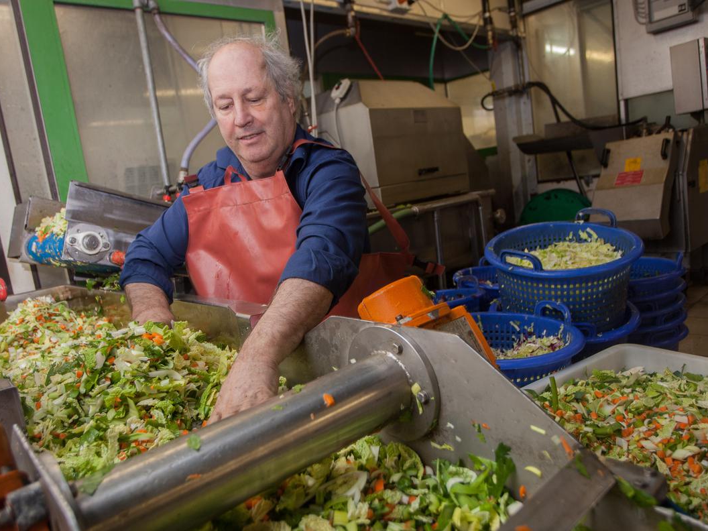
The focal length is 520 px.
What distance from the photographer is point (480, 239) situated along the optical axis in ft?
15.8

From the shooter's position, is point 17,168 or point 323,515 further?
point 17,168

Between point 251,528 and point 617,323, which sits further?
point 617,323

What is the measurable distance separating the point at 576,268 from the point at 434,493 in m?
1.50

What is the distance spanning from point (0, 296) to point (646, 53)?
6.10m

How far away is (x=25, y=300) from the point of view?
97.2 inches

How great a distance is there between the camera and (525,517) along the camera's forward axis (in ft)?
1.89

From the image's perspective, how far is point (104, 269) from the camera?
7.83 ft

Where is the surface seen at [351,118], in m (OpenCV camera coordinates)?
(-0.02, -1.15, 4.03)

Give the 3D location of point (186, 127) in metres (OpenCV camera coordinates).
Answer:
(-1.16, -0.95, 3.58)

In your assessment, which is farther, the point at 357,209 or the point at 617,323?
the point at 617,323

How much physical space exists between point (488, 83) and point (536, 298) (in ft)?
19.3

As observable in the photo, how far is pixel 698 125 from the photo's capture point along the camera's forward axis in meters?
4.81

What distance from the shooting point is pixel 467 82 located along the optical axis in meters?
7.41

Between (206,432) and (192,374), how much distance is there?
592 mm

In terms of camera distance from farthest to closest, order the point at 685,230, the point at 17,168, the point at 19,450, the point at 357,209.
the point at 685,230, the point at 17,168, the point at 357,209, the point at 19,450

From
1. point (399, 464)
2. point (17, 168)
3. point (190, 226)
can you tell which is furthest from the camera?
point (17, 168)

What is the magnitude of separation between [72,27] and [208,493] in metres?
3.27

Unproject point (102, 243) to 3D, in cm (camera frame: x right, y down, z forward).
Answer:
(-109, -10, 225)

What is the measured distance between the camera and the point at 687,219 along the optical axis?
462cm

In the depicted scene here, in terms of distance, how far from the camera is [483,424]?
801mm

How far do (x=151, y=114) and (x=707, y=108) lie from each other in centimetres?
477

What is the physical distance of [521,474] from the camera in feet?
2.50
